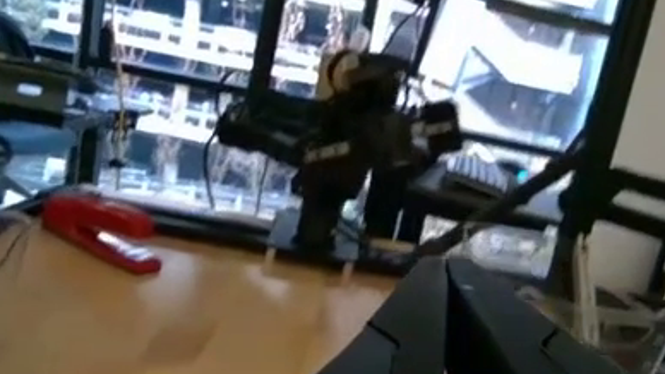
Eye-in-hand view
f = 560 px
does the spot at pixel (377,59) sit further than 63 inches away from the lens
Nope.
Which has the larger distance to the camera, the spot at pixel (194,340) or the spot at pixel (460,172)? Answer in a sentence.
Comparing the spot at pixel (194,340) with the spot at pixel (460,172), the object at greater depth is the spot at pixel (460,172).
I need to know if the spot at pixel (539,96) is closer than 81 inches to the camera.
Nope.
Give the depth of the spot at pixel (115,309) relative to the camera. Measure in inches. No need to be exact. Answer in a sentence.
The camera sees the spot at pixel (115,309) at a depth of 22 inches.
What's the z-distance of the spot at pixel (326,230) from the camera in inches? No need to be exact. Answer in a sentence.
The camera's distance to the spot at pixel (326,230) comes out to 31 inches.
